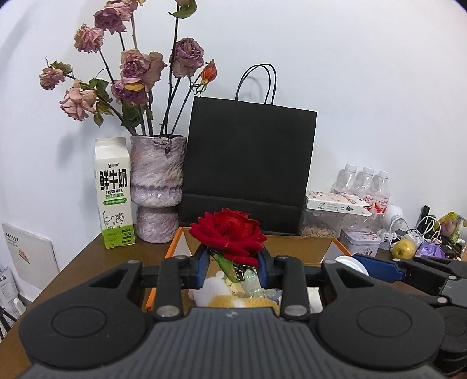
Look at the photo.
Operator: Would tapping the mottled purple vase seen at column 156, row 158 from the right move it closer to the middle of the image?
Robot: No.
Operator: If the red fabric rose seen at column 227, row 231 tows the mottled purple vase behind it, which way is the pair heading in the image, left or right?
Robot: Right.
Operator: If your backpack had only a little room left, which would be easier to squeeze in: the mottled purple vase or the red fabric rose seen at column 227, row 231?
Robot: The red fabric rose.
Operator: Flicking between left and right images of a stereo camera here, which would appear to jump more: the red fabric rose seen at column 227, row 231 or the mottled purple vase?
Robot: The red fabric rose.
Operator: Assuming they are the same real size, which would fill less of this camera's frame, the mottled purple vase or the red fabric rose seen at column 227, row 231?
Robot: The mottled purple vase.
